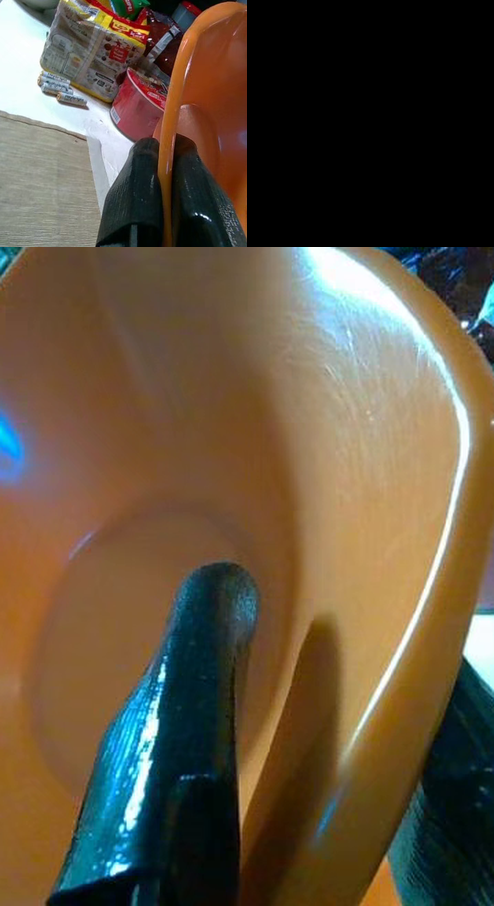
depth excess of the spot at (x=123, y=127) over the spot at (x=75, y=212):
153mm
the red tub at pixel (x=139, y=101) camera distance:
343mm
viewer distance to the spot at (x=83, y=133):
333mm
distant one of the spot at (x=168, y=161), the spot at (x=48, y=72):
the spot at (x=48, y=72)
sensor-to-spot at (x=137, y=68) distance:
401mm
